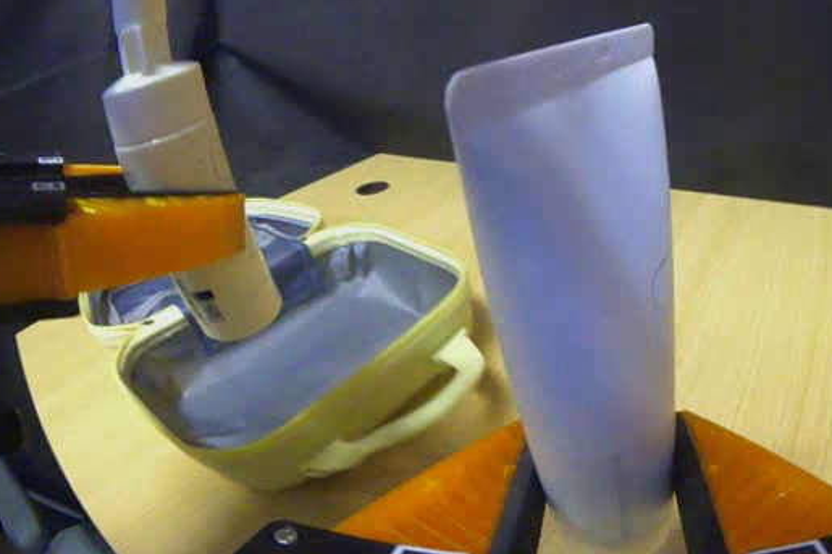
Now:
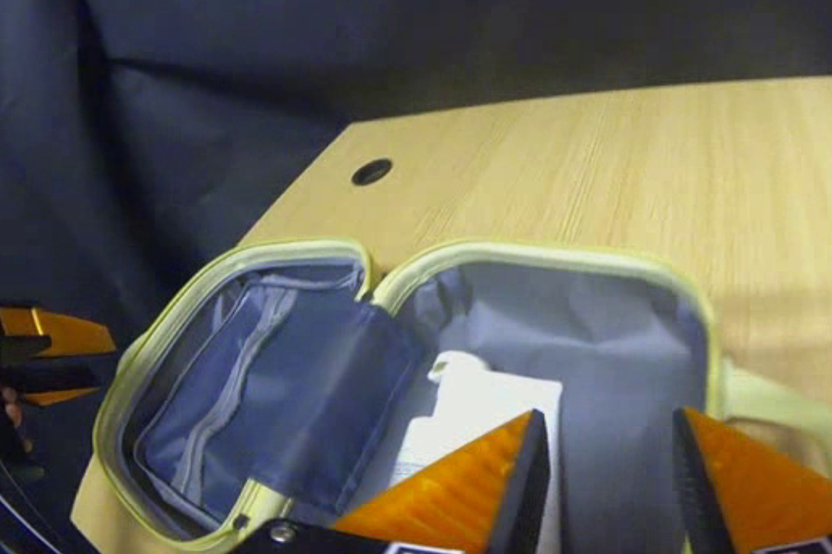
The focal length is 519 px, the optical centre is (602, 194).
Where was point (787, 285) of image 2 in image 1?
hidden
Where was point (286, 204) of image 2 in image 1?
[305, 193]
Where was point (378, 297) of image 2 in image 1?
[308, 242]
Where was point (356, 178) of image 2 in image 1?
[359, 189]
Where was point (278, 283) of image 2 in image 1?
[266, 229]
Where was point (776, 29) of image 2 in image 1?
[685, 138]
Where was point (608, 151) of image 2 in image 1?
hidden
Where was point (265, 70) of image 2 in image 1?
[327, 91]
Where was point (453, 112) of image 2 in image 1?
[449, 160]
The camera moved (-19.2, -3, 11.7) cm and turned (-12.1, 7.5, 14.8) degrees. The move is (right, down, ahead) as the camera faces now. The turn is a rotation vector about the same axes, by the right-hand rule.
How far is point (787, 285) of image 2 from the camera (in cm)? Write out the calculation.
Same point in image 1: hidden, so can't triangulate
Estimated depth ≈ 32.9 cm
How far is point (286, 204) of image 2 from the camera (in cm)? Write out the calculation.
Same point in image 1: (305, 193)
Lens distortion: too large to triangulate
Estimated depth ≈ 56.7 cm
